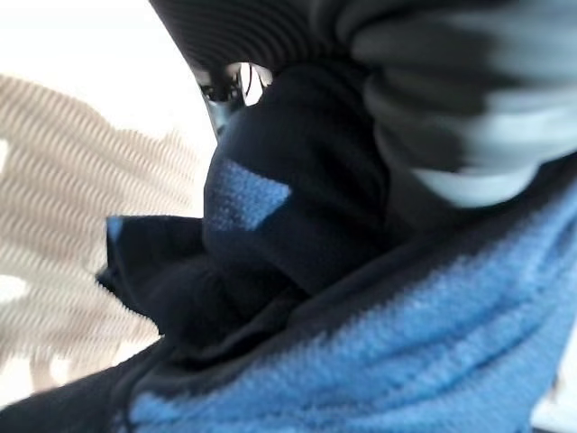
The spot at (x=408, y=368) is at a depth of 60 mm.
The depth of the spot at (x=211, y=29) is 72 mm.
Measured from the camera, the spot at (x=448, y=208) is 61 mm away.
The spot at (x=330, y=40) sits 62 mm from the camera.
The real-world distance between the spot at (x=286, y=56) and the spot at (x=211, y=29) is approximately 20 mm.
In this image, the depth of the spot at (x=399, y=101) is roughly 53 mm.
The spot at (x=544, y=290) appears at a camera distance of 62 mm.
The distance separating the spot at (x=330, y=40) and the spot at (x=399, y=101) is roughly 22 mm.
